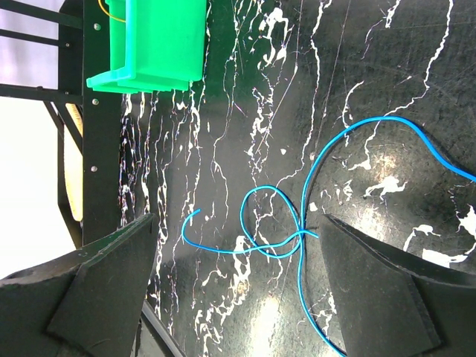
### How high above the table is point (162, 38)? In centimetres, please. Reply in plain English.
Point (162, 38) is 4.9 centimeters above the table.

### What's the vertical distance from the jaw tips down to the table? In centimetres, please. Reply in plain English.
The tool tip's height over the table is 7.9 centimeters.

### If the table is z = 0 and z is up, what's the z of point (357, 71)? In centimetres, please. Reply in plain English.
Point (357, 71) is 0.0 centimeters above the table.

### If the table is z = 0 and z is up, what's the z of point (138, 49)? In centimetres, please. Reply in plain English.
Measured up from the table, point (138, 49) is at 7.3 centimeters.

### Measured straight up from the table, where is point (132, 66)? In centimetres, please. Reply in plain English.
Relative to the table, the height of point (132, 66) is 7.8 centimeters.

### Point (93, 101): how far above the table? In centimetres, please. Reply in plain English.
Measured up from the table, point (93, 101) is at 5.8 centimeters.

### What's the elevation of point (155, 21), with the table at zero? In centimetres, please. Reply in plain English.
Measured up from the table, point (155, 21) is at 5.7 centimeters.

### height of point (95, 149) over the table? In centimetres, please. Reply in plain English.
Relative to the table, the height of point (95, 149) is 5.5 centimeters.

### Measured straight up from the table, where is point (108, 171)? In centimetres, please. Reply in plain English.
Point (108, 171) is 3.6 centimeters above the table.

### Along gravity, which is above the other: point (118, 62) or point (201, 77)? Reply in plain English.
Of point (118, 62) and point (201, 77), point (118, 62) is higher.

